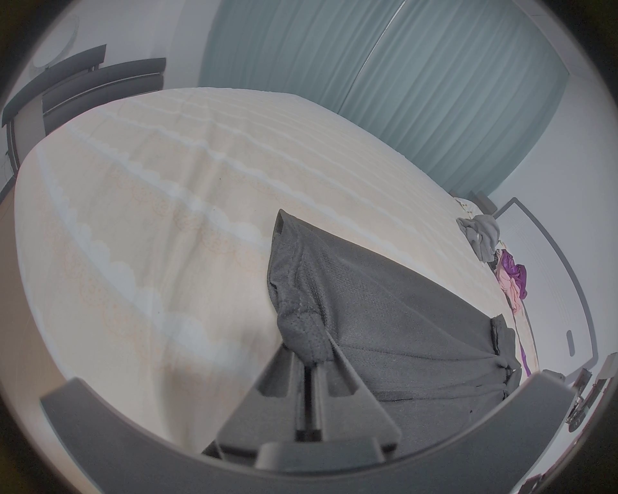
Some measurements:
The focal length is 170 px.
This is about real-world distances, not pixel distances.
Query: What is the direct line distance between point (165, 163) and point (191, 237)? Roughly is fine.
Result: 10 centimetres
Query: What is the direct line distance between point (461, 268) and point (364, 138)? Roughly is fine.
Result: 65 centimetres
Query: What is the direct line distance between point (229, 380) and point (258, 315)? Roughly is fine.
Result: 4 centimetres
